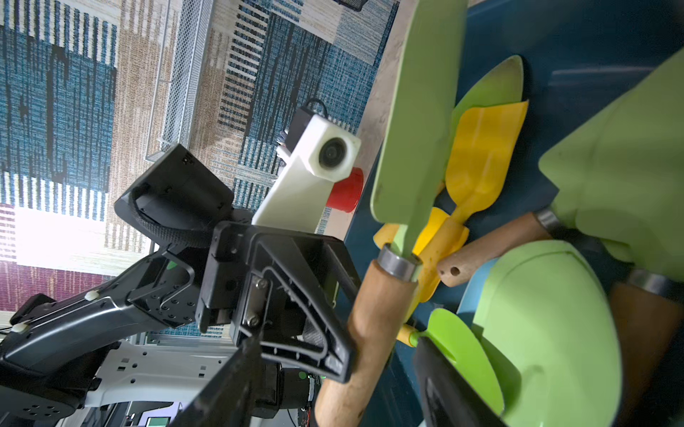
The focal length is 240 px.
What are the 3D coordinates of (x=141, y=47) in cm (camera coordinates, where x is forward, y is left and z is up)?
(47.8, 39.4, 30.6)

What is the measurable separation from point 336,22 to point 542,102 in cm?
51.1

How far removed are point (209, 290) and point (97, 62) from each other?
602 millimetres

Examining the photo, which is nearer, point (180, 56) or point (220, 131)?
point (180, 56)

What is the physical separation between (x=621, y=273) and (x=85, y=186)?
0.831 metres

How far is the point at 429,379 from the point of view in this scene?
78 mm

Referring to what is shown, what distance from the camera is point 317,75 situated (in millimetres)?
578

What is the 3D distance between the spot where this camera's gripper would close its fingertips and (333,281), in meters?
0.067

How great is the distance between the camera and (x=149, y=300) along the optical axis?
23.2cm

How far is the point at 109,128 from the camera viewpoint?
50.9 centimetres

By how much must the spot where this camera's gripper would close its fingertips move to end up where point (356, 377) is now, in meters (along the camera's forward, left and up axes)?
(0.011, -0.007, -0.018)

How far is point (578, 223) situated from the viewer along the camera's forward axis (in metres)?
0.142

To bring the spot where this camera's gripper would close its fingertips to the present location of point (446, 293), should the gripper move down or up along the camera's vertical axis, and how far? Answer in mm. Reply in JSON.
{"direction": "down", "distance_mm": 24}

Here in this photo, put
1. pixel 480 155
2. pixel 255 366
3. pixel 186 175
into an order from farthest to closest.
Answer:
1. pixel 480 155
2. pixel 186 175
3. pixel 255 366

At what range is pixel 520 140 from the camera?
0.654 ft

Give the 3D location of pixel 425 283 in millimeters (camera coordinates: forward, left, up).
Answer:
(232, -84, -64)

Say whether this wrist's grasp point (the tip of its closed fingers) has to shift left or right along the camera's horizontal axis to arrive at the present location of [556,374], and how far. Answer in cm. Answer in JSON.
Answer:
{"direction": "right", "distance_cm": 11.3}

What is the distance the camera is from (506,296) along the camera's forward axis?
154 millimetres

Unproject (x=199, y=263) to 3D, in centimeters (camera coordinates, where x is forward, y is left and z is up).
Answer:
(22.3, 12.9, -4.5)

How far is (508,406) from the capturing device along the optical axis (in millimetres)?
145

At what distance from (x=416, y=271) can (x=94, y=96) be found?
2.284ft

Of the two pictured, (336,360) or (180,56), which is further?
(180,56)

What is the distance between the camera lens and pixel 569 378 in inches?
4.64

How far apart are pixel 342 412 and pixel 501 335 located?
11.5 cm

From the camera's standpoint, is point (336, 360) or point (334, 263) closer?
point (336, 360)

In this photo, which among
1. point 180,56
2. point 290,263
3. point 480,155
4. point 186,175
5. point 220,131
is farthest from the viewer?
point 220,131

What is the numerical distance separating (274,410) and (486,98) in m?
0.549
